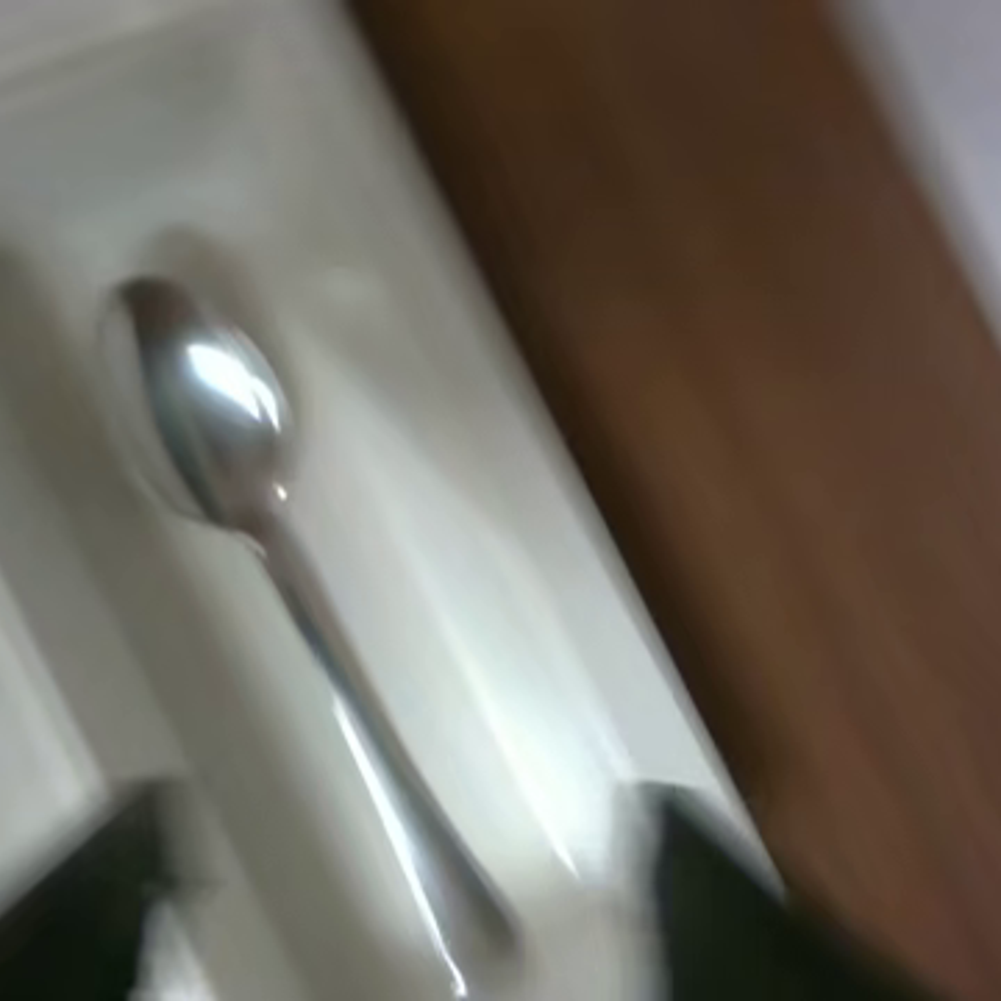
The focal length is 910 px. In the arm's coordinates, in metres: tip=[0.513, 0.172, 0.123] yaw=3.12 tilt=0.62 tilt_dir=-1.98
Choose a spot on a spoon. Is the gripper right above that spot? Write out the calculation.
Spoon: pixel (212, 429)
Going straight down, the gripper lands at: (262, 715)
Error right in the picture ≈ -0.014 m
Error up in the picture ≈ 0.065 m
Picture right, in the arm's axes = (cos(yaw), sin(yaw)) = (cos(3.12), sin(3.12)) = (-1.000, 0.022)
Picture up, in the arm's axes = (-sin(yaw), cos(yaw)) = (-0.022, -1.000)
Move = error right · picture right + error up · picture up = -0.014 · (-1.000, 0.022) + 0.065 · (-0.022, -1.000) = (0.013, -0.065) m
Goal = tip + move = (0.513, 0.172) + (0.013, -0.065) = (0.526, 0.107) m
Distance to move = √(0.013² + (-0.065)²) = 0.066 m
Lined up (within 0.02 m)? 0.066 ≥ 0.02, so no
